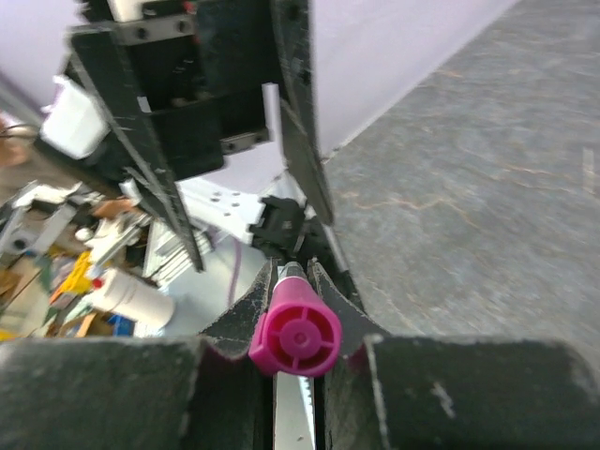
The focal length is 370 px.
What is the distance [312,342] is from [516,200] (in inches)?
18.44

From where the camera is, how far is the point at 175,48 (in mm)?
193

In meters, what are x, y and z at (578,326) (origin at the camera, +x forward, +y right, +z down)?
(0.343, 0.265, 0.096)

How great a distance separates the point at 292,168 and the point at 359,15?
57.3cm

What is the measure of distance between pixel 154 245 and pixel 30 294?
4.291 m

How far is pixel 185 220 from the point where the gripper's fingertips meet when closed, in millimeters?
73

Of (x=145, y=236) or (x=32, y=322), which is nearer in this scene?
(x=145, y=236)

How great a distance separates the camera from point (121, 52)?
0.171 metres

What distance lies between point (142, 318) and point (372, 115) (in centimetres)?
67.1

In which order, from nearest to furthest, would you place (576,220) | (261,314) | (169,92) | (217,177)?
(261,314) < (169,92) < (576,220) < (217,177)

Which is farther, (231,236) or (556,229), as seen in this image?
(231,236)

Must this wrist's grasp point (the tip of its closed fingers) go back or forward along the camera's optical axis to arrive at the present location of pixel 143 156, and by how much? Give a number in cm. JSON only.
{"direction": "forward", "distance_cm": 3.2}

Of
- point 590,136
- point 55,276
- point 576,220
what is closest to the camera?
point 576,220

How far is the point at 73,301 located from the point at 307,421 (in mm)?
3433

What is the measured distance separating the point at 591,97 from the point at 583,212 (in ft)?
0.560

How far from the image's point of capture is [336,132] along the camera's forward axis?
2.675 feet

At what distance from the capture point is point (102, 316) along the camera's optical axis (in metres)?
2.584

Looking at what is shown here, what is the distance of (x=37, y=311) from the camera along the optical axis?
3.799 m

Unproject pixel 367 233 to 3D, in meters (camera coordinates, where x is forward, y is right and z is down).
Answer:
(0.584, 0.111, 0.013)

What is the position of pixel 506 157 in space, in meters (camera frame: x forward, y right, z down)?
(0.489, 0.280, -0.091)

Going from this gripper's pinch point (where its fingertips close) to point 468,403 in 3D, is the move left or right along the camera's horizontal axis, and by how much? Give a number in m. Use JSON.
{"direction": "right", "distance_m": 0.017}

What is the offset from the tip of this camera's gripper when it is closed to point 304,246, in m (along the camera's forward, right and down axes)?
(0.404, 0.011, 0.013)

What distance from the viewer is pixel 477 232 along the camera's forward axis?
18.14 inches

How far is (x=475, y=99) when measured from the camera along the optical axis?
1.907 feet

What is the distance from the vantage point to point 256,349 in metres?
0.068

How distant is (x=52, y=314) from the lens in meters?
3.419

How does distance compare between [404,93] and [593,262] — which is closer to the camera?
[593,262]
